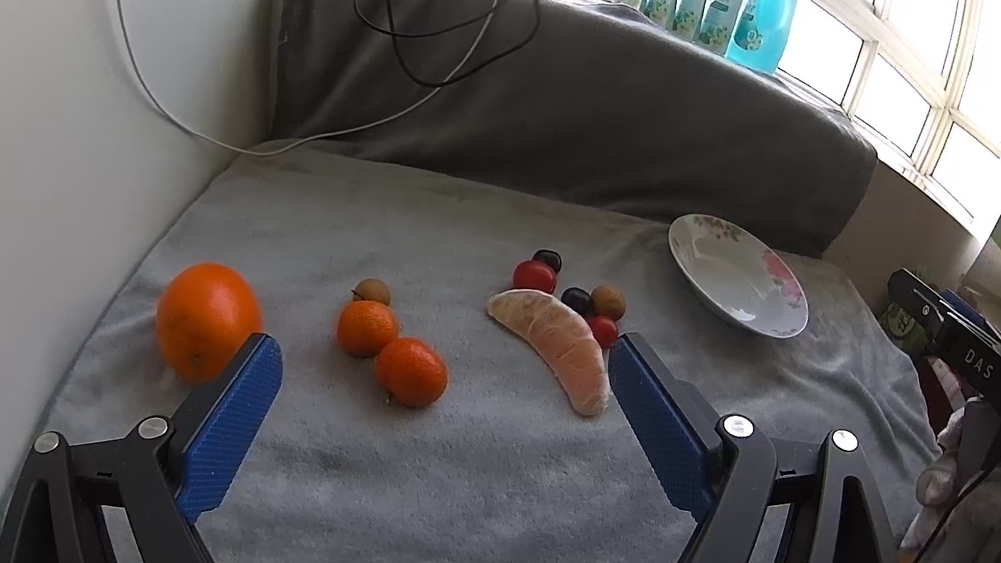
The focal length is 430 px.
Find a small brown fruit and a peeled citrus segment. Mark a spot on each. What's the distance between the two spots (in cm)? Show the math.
Small brown fruit: pixel (606, 300), depth ~ 30.4 cm
Peeled citrus segment: pixel (552, 328), depth ~ 27.9 cm
Gap across the image ~ 5.0 cm
Depth gap = 30.4 - 27.9 = 2.5 cm
Straight-line distance = sqrt(gap across the image**2 + depth gap**2) = sqrt(5.0**2 + 2.5**2) = 5.6 cm
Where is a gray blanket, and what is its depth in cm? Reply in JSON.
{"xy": [502, 520], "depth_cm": 17.7}
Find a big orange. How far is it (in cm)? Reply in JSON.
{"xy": [208, 312], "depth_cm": 18.9}
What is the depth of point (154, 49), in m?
0.233
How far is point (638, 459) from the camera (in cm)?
21.2
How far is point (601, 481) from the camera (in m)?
0.200
